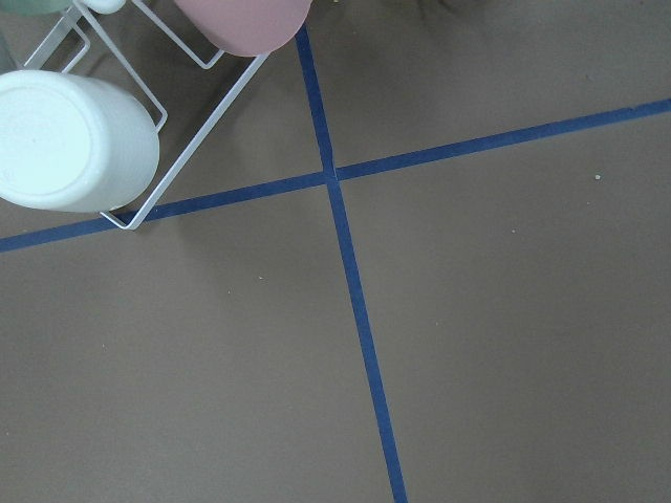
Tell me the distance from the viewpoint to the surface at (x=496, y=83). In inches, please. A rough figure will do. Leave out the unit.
14
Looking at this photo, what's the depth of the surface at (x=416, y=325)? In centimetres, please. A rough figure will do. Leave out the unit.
36
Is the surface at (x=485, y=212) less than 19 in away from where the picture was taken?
Yes.
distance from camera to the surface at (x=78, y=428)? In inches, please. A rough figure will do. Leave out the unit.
14
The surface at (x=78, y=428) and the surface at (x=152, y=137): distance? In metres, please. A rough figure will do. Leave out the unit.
0.23
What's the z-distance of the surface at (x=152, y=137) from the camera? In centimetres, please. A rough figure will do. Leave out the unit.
27
